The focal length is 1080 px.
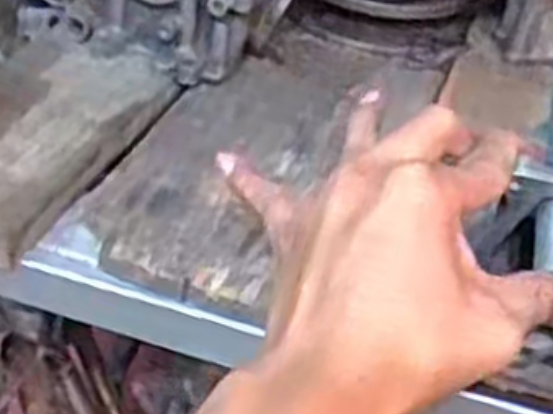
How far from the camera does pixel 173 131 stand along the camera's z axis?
65.5cm

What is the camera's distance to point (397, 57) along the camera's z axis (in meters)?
0.764

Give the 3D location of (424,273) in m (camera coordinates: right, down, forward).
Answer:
(0.051, 0.023, 0.383)

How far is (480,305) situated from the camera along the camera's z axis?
390mm

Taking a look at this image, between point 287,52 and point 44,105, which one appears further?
point 287,52

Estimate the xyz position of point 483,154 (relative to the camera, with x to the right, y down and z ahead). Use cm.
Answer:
(7.9, -2.0, 42.4)

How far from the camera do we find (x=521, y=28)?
74.6 cm

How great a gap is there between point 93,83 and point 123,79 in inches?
0.82

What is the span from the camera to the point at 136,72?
69.8cm

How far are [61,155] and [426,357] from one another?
1.002ft

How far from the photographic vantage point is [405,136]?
16.42 inches

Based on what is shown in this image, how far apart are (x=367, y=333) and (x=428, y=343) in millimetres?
21

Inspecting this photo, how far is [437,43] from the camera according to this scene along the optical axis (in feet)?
2.562

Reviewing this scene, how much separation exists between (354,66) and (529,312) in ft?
1.237

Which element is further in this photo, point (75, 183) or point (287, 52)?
point (287, 52)

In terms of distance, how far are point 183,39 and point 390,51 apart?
161 mm

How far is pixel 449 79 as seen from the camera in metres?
0.741

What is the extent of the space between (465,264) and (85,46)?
0.397 m

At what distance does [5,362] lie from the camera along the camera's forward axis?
0.879m

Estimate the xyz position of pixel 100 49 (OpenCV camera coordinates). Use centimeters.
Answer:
(-11.7, -10.5, 71.5)
